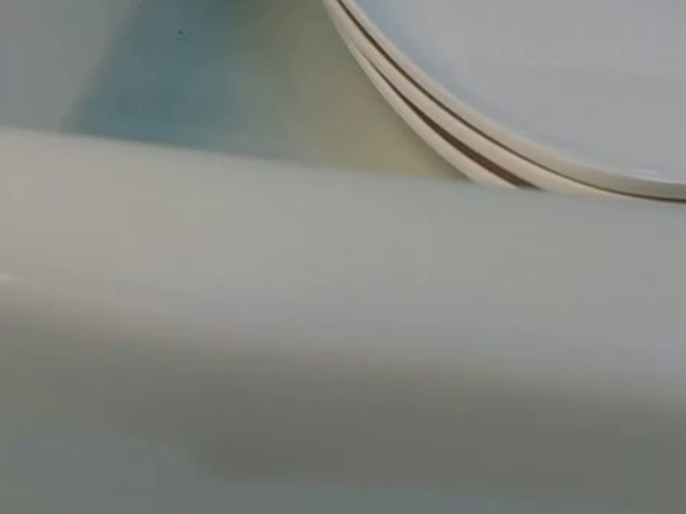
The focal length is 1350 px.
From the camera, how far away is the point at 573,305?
10.1cm

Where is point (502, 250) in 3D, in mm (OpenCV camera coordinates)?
(13, -1, 106)

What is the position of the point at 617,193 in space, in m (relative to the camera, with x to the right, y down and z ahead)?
(0.070, -0.016, 0.339)

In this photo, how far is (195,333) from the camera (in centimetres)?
10.1

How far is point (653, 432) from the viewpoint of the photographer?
99 mm

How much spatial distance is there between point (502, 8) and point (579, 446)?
330 millimetres

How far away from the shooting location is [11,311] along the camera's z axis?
4.10 inches

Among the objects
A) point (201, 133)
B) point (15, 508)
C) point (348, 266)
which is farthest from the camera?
point (201, 133)

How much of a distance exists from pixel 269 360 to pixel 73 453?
0.049 meters

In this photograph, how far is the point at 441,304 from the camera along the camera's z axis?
0.331 feet

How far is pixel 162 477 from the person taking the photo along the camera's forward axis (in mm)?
141

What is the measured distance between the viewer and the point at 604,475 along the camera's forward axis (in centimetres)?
10.3

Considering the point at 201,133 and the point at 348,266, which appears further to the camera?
the point at 201,133

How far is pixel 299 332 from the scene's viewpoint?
0.100 metres

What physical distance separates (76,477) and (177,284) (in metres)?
0.050

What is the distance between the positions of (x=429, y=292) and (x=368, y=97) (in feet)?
1.061

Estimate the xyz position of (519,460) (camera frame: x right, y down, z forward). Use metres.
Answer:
(0.014, 0.016, 0.103)

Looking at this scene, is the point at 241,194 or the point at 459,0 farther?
the point at 459,0

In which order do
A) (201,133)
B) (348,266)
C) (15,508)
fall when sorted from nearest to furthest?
(348,266), (15,508), (201,133)

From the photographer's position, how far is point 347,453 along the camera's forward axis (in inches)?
4.16
